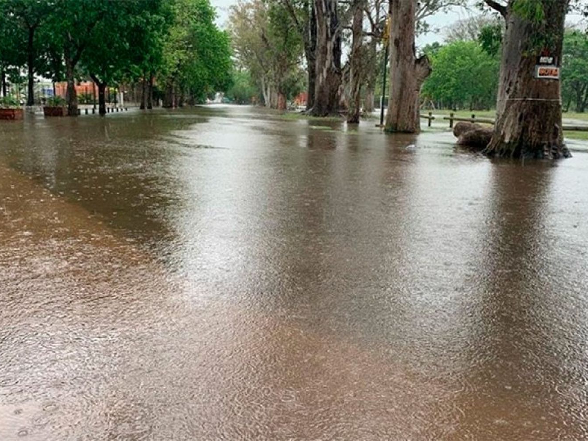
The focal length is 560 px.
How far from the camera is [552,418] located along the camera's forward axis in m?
2.21

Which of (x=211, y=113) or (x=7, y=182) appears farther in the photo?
(x=211, y=113)

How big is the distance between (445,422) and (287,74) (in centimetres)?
5612

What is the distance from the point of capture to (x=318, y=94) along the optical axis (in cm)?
3399

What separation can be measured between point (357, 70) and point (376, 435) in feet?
82.2

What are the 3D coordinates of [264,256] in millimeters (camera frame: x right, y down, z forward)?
(-226, 275, 4284)

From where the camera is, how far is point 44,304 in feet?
10.6

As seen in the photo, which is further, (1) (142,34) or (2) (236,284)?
(1) (142,34)

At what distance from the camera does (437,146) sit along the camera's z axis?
583 inches

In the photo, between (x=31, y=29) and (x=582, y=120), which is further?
(x=582, y=120)

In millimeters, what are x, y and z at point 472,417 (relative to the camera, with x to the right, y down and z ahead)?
(706, 780, 2203)

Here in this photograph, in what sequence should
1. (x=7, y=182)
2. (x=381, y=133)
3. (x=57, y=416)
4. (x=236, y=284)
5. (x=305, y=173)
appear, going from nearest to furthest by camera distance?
1. (x=57, y=416)
2. (x=236, y=284)
3. (x=7, y=182)
4. (x=305, y=173)
5. (x=381, y=133)

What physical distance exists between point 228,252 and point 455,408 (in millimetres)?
2451

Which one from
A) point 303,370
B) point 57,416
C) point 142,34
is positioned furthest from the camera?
point 142,34

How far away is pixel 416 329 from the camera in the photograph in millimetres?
3009

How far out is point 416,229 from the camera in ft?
17.3

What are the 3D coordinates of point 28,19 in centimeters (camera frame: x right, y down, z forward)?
(-1363, -1034, 2887)

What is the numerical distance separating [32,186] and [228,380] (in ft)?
18.4

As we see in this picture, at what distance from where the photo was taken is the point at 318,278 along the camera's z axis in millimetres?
3805

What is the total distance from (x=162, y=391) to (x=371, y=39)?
30.7m

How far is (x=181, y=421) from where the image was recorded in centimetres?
213

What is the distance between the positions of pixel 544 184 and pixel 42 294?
23.9 feet

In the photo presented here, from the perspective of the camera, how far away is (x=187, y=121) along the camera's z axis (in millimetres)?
25945
